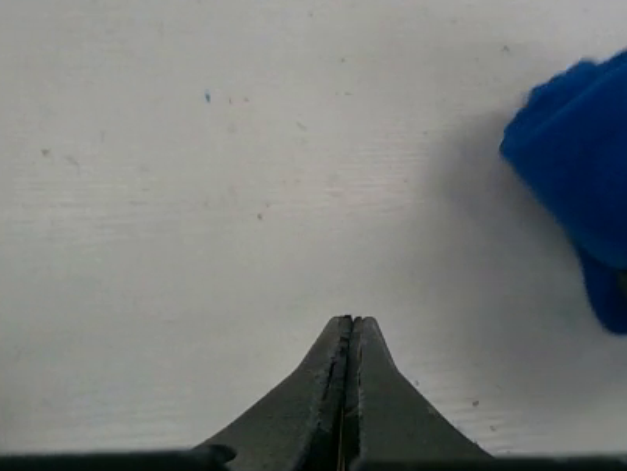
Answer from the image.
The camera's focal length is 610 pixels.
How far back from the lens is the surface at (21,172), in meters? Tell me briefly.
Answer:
From the lens, the surface at (21,172) is about 0.293 m away.
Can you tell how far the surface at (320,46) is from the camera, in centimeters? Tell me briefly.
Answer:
The surface at (320,46) sits 30.9 cm from the camera.
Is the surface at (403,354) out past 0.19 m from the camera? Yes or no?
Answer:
Yes.
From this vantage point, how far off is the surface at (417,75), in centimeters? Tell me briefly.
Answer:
Along the camera's viewing axis, the surface at (417,75) is 31.2 cm out.
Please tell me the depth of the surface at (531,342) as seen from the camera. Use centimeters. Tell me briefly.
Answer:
The distance from the camera to the surface at (531,342) is 31.0 cm.
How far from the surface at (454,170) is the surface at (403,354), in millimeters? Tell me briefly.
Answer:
The straight-line distance between the surface at (403,354) and the surface at (454,170) is 98 mm.
